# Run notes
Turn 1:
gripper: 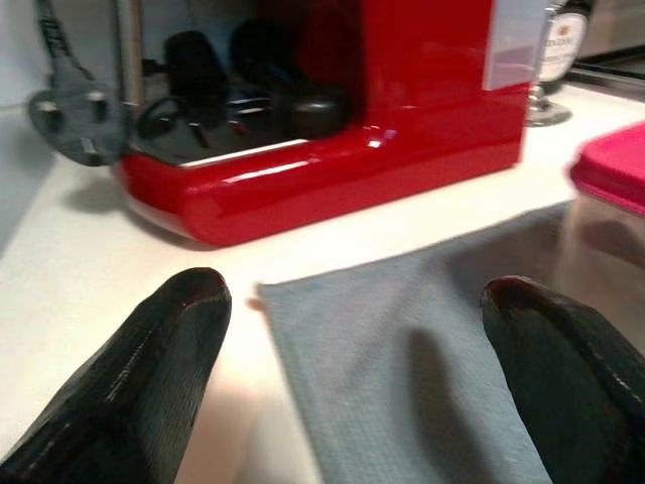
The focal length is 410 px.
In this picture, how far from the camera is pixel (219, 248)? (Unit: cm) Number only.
20.8

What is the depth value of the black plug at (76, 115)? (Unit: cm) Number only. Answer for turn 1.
19.4

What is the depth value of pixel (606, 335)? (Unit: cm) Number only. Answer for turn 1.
6.7

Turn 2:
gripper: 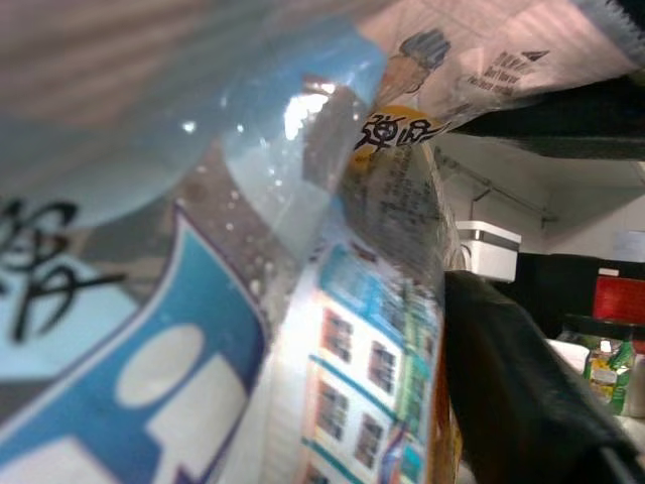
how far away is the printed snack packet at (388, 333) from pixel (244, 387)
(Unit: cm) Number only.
2.4

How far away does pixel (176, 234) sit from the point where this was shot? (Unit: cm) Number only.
6.2

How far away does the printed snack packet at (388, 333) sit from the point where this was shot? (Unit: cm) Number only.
6.4

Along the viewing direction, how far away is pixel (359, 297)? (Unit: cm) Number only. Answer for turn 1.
16.1

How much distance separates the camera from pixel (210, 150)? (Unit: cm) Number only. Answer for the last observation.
6.8

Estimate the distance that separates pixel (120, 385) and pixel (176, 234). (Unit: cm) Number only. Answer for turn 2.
2.2

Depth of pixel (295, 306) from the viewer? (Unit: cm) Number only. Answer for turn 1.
16.1

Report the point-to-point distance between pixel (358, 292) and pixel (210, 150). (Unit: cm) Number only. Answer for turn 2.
3.4

